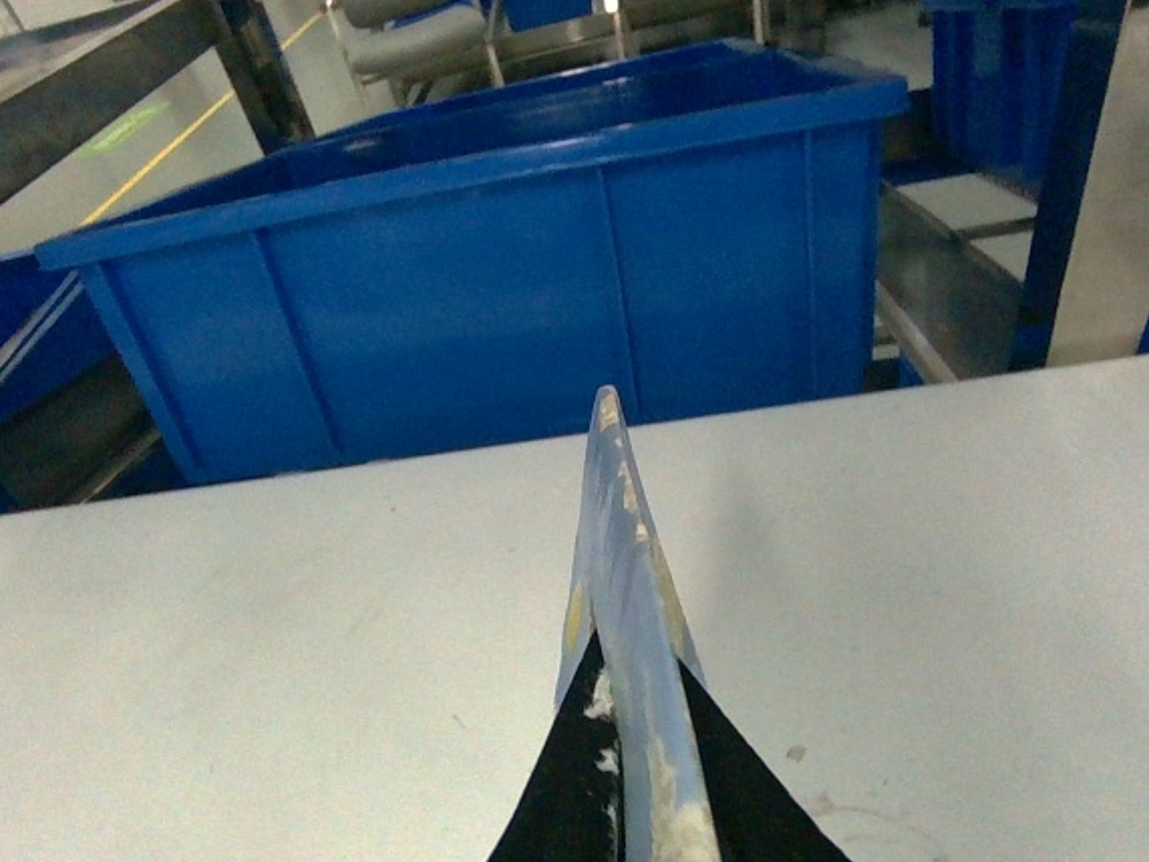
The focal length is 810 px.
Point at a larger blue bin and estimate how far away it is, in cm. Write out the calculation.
Position in the image: (429, 282)
Opposite edges: (103, 317), (875, 204)
Apparent size = sqrt((875 - 103)^2 + (317 - 204)^2) = 780 px
Real size: about 43.7 cm
Depth = focal length * real size / apparent size = 810 * 43.7 / 780 = 45.4 cm
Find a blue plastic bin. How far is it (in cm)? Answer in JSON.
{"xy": [1001, 31], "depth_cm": 74.7}
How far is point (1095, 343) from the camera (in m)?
0.36
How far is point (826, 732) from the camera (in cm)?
26.2
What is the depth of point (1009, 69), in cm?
74.5
